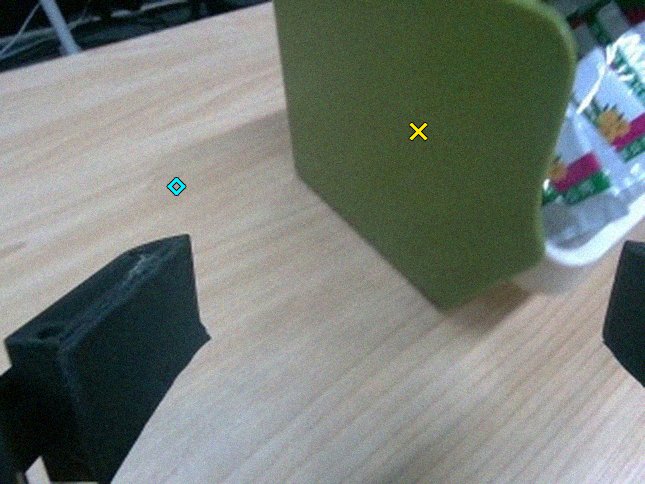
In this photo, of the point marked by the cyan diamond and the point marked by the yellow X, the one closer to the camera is the point marked by the yellow X.
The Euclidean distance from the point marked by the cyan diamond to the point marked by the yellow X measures 15.8 centimetres.
